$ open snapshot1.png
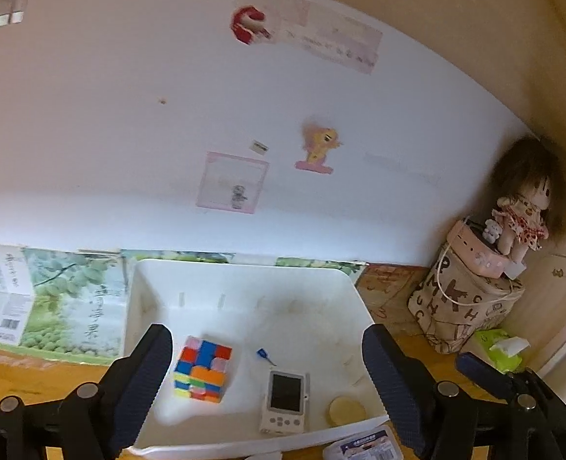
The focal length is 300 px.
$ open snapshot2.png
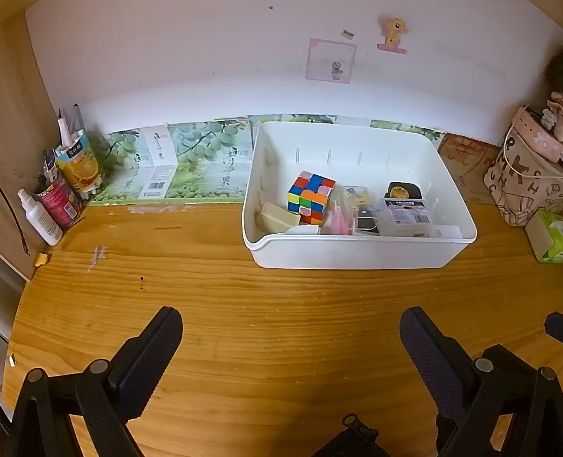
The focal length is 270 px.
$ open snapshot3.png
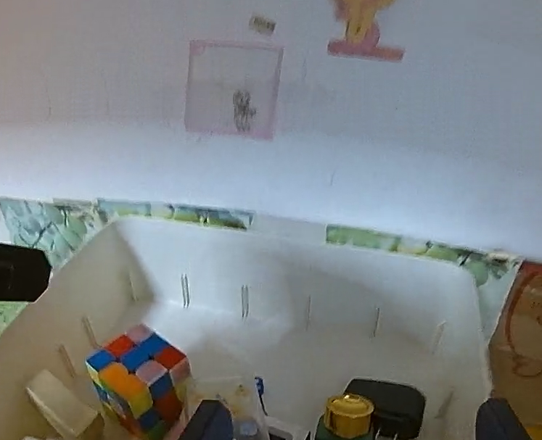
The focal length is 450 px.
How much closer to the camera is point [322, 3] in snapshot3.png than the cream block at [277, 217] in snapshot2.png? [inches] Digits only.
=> 3.3
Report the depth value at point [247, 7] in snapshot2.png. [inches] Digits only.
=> 10.9
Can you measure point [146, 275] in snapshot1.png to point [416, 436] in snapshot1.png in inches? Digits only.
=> 14.7
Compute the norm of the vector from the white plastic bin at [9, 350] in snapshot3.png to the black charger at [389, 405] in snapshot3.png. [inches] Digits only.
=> 10.6
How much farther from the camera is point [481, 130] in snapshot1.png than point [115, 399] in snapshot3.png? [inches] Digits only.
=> 4.9
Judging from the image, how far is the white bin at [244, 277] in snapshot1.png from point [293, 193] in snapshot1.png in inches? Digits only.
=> 5.4
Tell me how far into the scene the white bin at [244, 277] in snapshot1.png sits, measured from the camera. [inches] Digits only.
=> 16.4
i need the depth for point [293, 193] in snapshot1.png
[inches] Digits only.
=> 14.6
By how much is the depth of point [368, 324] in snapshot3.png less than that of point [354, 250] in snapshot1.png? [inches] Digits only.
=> 3.5
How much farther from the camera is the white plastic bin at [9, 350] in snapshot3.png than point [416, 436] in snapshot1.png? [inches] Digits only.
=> 7.9
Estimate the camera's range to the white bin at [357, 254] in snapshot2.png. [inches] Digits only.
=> 12.4
